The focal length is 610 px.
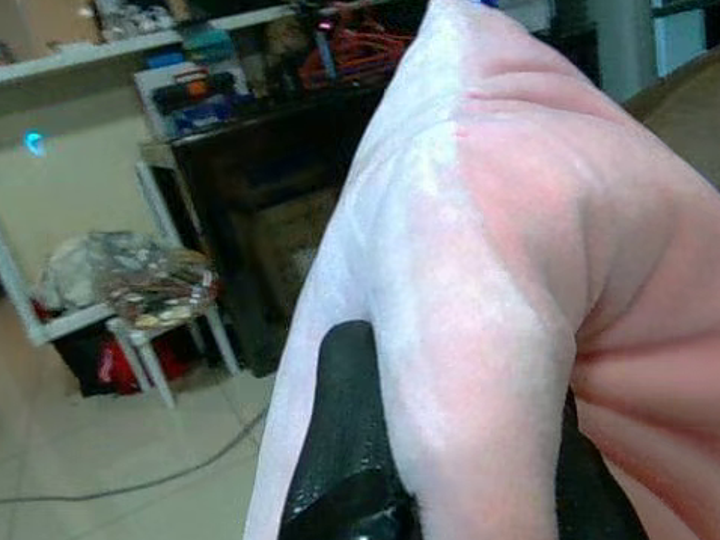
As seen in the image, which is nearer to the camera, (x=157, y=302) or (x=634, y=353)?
(x=634, y=353)

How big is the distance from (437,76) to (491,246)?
0.305 ft

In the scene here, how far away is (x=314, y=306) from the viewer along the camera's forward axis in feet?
0.360

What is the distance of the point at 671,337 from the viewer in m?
0.094

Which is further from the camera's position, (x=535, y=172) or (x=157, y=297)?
(x=157, y=297)

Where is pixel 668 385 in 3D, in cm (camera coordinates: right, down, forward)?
(4.9, 1.8, 9.4)

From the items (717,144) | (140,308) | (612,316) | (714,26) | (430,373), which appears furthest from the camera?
(140,308)

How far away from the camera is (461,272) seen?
0.063 m

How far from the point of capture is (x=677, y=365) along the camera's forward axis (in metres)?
0.094

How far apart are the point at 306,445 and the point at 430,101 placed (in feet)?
0.279

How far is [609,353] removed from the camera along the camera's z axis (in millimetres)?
95

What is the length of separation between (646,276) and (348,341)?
4.5 centimetres

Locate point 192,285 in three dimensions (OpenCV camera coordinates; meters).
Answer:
(-0.442, 0.045, 1.650)

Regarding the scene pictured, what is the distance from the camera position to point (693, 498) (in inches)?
3.74

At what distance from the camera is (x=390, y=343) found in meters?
0.064

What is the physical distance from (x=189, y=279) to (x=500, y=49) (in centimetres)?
157.3

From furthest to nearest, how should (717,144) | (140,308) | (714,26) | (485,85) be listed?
(140,308) > (714,26) > (717,144) > (485,85)

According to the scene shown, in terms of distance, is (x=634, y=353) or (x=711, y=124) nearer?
(x=634, y=353)

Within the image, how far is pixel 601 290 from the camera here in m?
0.081

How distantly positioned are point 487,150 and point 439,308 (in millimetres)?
25

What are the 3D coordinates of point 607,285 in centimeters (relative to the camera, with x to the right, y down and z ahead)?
(3.4, 0.2, 8.2)

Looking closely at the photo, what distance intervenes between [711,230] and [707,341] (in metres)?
0.018

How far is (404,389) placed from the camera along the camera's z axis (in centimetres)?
6.0
